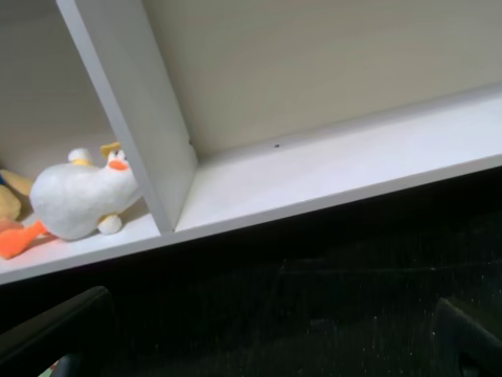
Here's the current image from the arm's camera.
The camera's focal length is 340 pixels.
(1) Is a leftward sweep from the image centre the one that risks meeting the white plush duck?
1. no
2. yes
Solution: 2. yes
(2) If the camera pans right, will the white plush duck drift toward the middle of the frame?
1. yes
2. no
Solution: 2. no
